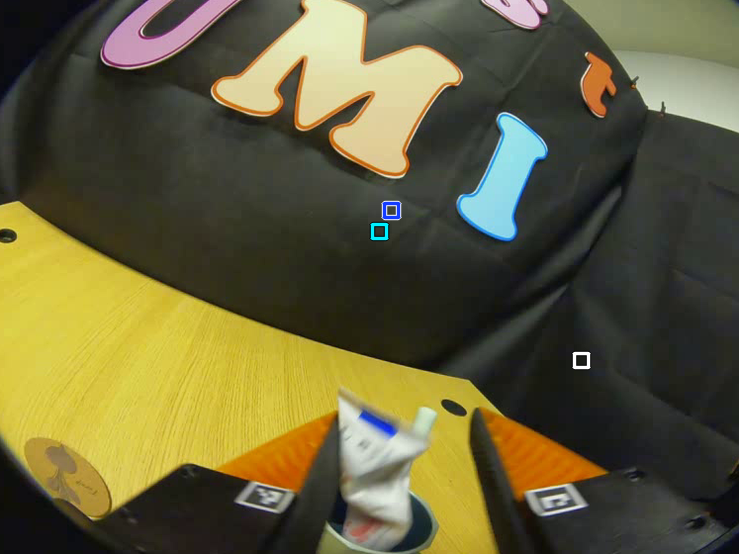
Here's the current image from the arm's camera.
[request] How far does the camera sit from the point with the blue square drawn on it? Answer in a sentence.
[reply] Its depth is about 52.6 centimetres.
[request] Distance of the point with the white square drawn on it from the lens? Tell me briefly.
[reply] Maybe 59.2 centimetres.
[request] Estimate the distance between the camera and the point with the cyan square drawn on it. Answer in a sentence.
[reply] It's roughly 53.4 centimetres from the lens.
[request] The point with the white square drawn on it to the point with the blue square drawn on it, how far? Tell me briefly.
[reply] Approximately 57.5 centimetres.
